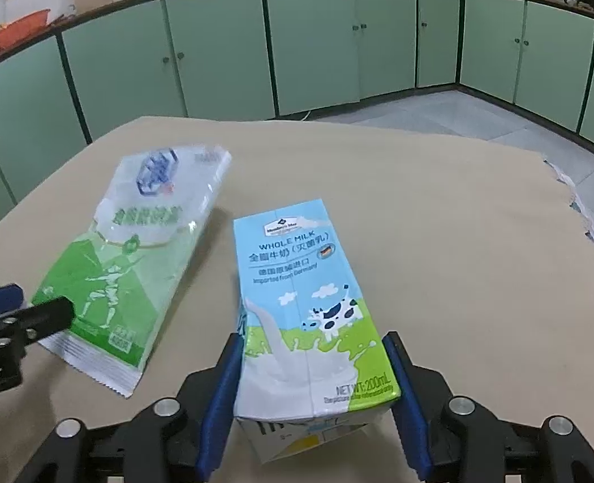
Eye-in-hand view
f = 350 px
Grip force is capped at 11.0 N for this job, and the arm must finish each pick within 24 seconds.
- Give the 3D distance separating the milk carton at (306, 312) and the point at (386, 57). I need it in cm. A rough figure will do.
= 193
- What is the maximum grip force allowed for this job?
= 11.0 N
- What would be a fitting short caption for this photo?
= Gripper around a milk carton on a table
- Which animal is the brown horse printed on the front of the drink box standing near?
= There is no brown horse on the box; the animal printed on it is a black-and-white cow.
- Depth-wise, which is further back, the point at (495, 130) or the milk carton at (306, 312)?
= point at (495, 130)
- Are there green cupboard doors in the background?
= Yes, along the back.
